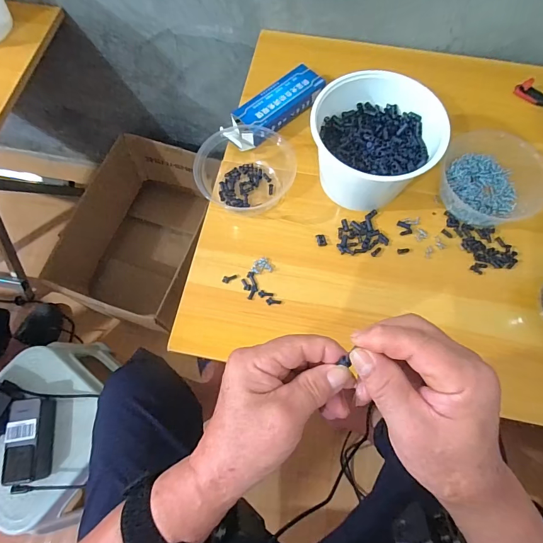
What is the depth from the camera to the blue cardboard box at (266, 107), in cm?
57.2
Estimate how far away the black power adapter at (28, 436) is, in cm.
62.7
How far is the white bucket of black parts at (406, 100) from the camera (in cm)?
49.7
